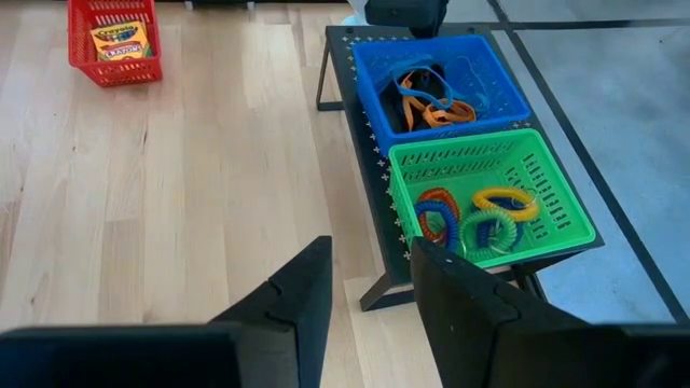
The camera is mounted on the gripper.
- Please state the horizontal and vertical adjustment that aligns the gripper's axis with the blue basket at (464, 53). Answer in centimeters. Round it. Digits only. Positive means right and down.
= 12, -6
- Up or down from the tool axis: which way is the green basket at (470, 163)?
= down
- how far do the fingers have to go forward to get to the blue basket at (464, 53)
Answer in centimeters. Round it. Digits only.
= 30
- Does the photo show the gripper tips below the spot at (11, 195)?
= yes
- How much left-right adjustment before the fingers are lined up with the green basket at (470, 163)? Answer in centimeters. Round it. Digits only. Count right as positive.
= 11
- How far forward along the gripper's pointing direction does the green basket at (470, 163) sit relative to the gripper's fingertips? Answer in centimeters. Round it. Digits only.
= 23
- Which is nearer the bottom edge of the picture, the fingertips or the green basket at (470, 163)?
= the fingertips
